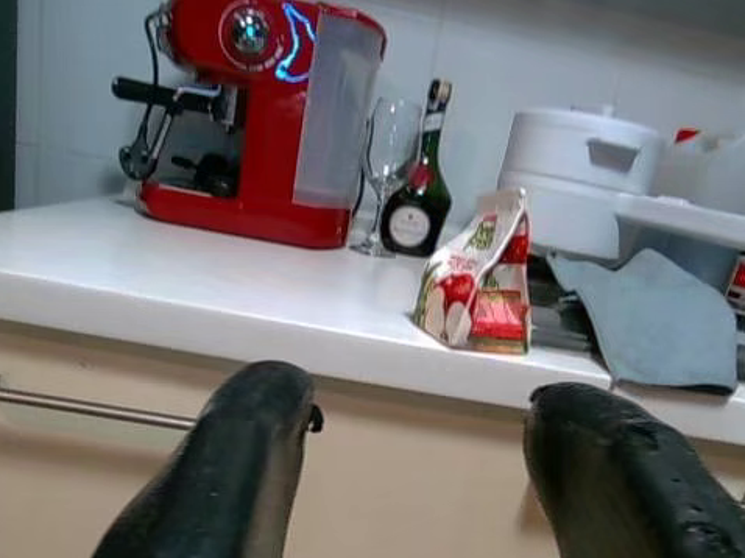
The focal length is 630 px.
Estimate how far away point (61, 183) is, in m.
0.95
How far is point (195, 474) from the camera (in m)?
0.07
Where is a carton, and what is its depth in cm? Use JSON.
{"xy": [477, 276], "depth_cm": 44.1}
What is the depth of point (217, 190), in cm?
76.9
